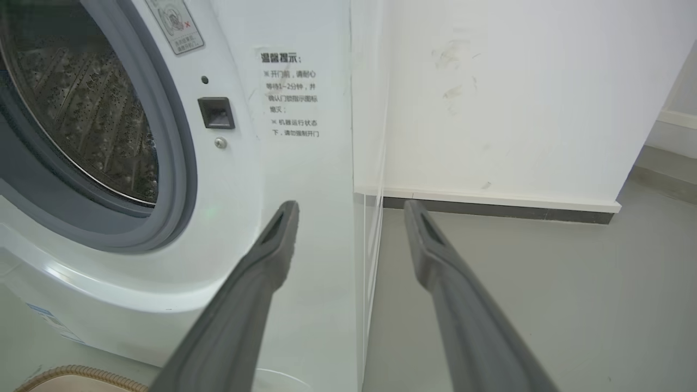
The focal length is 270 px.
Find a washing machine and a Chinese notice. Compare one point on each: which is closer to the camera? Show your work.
Washing machine: at (194, 108), depth ≈ 19.1 cm
Chinese notice: at (289, 77), depth ≈ 14.7 cm
Comparison: 14.7 < 19.1
Closer to the camera: Chinese notice
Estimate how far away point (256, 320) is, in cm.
6.8
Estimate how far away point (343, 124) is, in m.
0.157
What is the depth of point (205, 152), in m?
0.210
